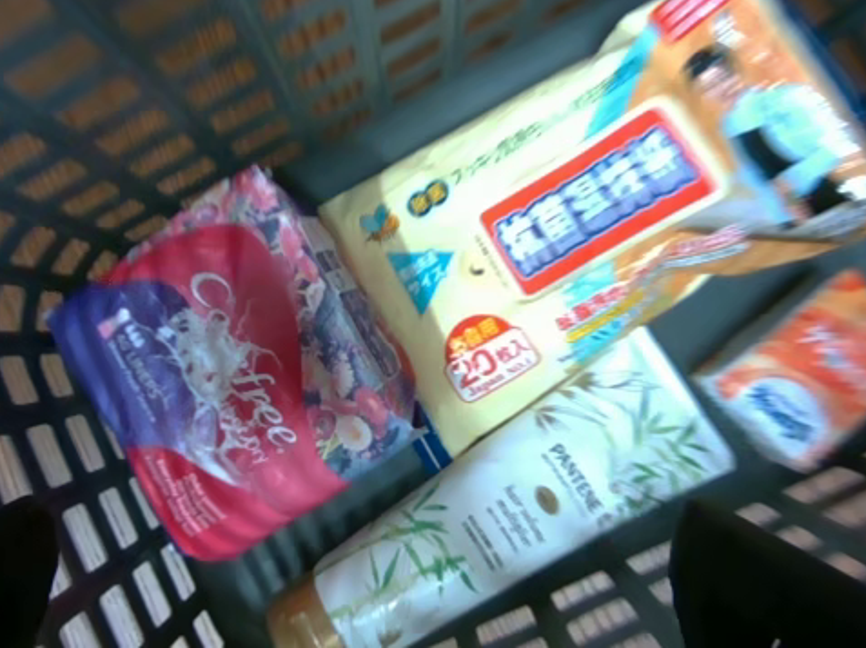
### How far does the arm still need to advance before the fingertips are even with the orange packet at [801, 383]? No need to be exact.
Approx. 5 in.

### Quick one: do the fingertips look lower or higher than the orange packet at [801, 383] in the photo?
Lower.

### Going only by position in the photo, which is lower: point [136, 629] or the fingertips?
Point [136, 629].

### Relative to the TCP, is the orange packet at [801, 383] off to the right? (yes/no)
Yes.

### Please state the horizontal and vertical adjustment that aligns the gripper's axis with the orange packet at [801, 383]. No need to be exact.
Right: 7 in, down: 2 in.

